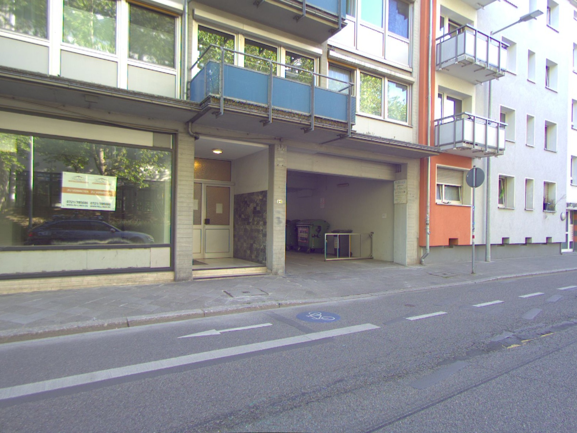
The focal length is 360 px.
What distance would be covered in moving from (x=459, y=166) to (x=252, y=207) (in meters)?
8.48

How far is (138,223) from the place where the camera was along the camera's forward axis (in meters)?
11.6

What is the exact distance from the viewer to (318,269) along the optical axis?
10251mm

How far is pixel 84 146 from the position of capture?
25.4 feet

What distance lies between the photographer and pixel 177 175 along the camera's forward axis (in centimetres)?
805

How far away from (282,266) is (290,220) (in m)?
7.12

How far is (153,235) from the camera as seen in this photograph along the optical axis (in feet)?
30.5

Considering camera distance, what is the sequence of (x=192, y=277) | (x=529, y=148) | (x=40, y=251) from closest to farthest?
(x=40, y=251) → (x=192, y=277) → (x=529, y=148)

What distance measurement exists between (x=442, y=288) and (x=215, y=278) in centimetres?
543

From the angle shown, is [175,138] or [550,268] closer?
[175,138]

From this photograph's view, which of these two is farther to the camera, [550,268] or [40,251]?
[550,268]

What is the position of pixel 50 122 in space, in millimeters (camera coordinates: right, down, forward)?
(-4681, -1775, 6771)

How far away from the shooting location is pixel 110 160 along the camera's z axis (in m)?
9.73

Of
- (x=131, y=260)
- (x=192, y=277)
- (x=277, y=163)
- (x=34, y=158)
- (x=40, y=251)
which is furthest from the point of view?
(x=34, y=158)

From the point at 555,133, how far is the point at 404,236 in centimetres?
1152

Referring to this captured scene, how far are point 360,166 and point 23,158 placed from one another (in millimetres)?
11636

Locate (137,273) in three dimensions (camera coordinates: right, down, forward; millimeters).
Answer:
(-3309, 1206, 7647)

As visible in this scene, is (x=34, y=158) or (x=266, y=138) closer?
(x=266, y=138)

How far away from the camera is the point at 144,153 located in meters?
8.71

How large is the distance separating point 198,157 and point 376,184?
263 inches

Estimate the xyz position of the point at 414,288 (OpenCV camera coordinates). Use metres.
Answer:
(3.01, 1.66, 8.63)

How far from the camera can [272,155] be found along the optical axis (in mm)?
9524

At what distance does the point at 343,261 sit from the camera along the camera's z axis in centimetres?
1163
